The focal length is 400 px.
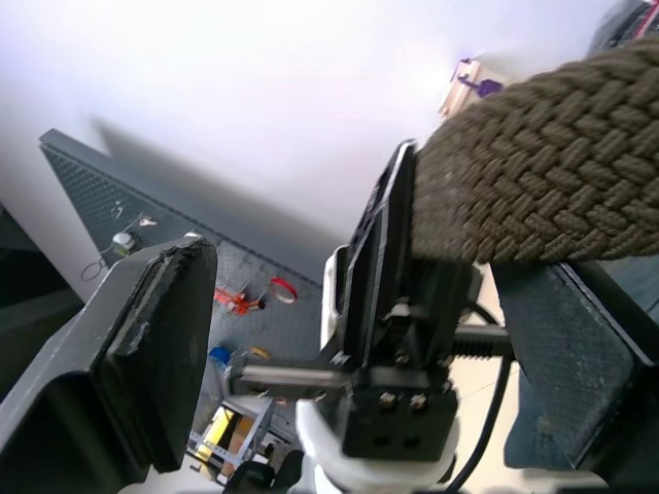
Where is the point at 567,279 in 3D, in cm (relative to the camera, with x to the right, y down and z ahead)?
(4.0, 0.6, 6.7)

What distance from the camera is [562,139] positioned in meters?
0.066

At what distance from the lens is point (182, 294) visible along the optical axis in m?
0.074

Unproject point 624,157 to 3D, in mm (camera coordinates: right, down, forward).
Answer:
(46, -13, 62)

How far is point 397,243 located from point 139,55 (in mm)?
1011

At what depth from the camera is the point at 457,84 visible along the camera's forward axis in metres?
0.704

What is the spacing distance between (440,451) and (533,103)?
0.112m

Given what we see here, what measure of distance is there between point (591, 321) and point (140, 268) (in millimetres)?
76

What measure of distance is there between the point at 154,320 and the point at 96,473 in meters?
0.025

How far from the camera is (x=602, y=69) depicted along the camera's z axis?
6.4 centimetres

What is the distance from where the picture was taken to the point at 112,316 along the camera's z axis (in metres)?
0.062

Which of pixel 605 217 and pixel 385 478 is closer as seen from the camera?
pixel 605 217

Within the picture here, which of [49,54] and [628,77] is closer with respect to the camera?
[628,77]

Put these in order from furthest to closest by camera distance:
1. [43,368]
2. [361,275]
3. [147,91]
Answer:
[147,91], [361,275], [43,368]

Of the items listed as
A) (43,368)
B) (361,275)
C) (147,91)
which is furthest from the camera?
(147,91)

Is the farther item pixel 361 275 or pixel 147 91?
pixel 147 91

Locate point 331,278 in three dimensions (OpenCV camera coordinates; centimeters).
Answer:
(0.1, 1.5, 16.7)

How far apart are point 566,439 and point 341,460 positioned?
0.091m

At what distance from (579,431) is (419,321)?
5.9cm

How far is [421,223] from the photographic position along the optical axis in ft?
0.329

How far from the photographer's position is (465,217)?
77 millimetres

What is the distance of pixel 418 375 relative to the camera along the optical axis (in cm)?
12.4

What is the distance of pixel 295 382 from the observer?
13.3 cm
